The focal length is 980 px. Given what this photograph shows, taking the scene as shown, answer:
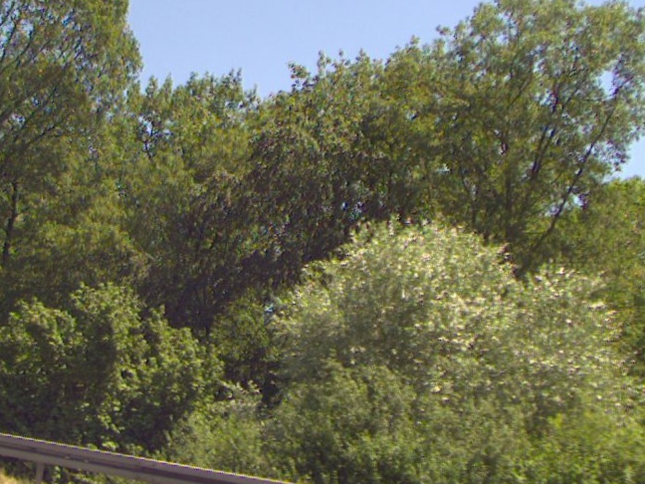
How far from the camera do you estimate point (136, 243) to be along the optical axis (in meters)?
44.7

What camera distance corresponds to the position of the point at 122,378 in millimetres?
17203

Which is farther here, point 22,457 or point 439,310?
point 439,310

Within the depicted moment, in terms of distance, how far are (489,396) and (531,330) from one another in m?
1.34

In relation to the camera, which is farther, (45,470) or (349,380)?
(349,380)

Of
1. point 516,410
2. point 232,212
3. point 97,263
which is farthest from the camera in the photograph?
point 97,263

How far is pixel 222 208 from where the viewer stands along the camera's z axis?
40.1 metres

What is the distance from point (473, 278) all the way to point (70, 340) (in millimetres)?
7701

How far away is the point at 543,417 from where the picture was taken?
56.2 ft

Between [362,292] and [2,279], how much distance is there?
32044mm

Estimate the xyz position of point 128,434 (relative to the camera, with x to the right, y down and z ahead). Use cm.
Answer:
(-335, 320, 1679)

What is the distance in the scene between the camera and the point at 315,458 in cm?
1555

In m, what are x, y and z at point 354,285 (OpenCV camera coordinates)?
(0.57, 0.80, 19.27)

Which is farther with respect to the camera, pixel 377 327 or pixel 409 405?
pixel 377 327

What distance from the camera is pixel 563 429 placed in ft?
54.9

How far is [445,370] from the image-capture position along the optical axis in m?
17.4

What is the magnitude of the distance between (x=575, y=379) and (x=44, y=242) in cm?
3133

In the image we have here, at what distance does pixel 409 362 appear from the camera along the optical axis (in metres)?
19.3

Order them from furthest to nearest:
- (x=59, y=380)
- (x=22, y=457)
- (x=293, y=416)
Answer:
(x=59, y=380), (x=293, y=416), (x=22, y=457)

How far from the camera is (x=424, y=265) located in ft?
59.5

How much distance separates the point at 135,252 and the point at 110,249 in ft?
6.48

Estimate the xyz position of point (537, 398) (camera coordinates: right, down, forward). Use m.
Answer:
(3.51, 2.56, 17.37)

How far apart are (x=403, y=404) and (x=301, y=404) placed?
1.61 m
